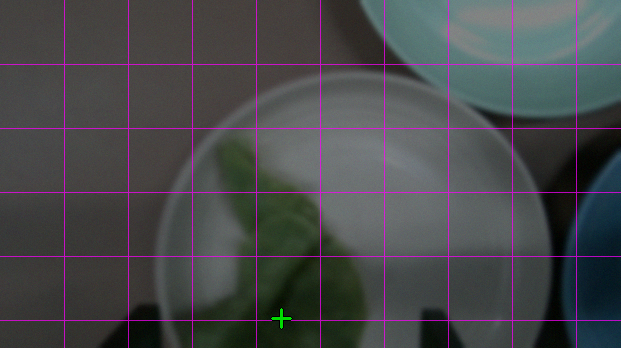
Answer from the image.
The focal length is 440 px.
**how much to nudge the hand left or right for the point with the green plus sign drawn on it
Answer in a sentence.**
I'd say 1.0 cm left.

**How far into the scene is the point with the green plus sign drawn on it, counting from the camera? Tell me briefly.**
Roughly 23.4 cm from the viewpoint.

